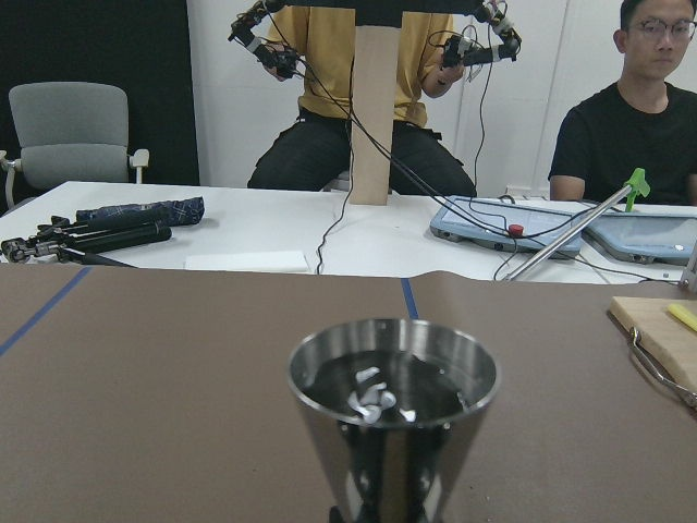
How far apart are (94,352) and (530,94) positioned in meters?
2.399

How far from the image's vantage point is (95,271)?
0.631 metres

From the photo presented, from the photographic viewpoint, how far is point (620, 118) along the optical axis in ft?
4.789

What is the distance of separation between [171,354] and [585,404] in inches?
15.04

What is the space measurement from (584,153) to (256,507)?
1.445 meters

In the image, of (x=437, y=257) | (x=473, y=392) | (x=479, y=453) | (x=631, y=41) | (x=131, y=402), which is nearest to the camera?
(x=473, y=392)

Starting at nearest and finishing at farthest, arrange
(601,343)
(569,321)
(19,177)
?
(601,343), (569,321), (19,177)

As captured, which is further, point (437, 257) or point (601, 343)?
point (437, 257)

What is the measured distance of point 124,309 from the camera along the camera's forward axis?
554 millimetres

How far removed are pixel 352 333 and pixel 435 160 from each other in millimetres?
1371

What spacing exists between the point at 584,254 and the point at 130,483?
927 mm

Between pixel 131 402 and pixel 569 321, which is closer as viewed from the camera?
pixel 131 402

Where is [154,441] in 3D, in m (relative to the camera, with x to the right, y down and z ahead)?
(-0.148, 0.135, 0.384)

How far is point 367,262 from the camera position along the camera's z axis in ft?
3.080

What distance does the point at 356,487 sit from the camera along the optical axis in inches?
4.27

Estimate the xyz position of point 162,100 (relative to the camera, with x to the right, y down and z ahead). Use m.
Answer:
(-0.805, -0.706, 2.186)

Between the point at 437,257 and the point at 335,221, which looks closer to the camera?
the point at 437,257

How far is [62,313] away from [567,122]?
144.2 cm

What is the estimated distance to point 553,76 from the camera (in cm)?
238.0

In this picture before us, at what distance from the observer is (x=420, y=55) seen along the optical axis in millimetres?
1580

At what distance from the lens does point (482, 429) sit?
1.351 feet

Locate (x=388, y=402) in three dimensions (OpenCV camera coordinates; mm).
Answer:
(11, 38, 140)

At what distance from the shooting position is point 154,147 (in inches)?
89.01
